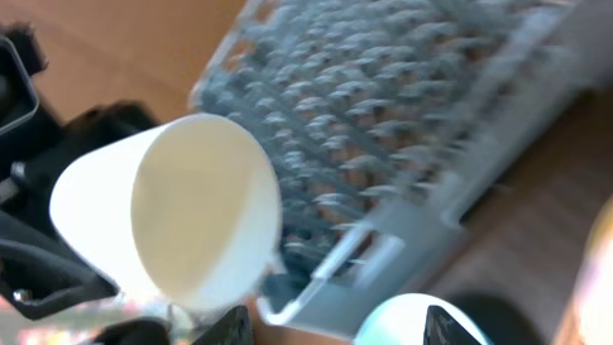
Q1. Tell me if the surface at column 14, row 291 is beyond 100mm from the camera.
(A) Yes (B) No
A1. A

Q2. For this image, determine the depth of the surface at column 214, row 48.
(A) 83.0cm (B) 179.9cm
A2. A

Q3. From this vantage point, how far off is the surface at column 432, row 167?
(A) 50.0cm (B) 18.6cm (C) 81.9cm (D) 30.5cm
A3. D

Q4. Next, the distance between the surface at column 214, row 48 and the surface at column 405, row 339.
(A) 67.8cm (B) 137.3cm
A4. A

